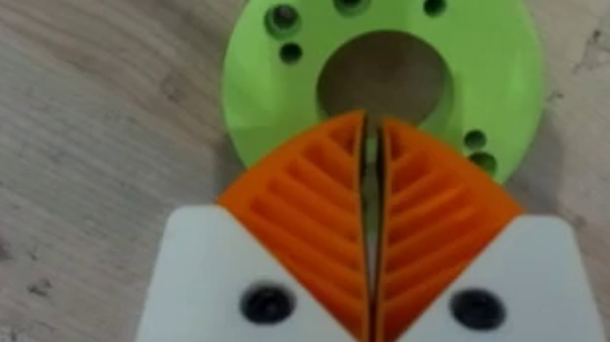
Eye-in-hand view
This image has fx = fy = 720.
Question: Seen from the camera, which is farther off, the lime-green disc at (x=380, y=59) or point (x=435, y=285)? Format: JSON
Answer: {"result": "lime-green disc at (x=380, y=59)"}

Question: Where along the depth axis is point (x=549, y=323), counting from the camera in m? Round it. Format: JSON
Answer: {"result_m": 0.12}

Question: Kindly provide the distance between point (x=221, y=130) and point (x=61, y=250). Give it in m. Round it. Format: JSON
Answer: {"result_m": 0.07}

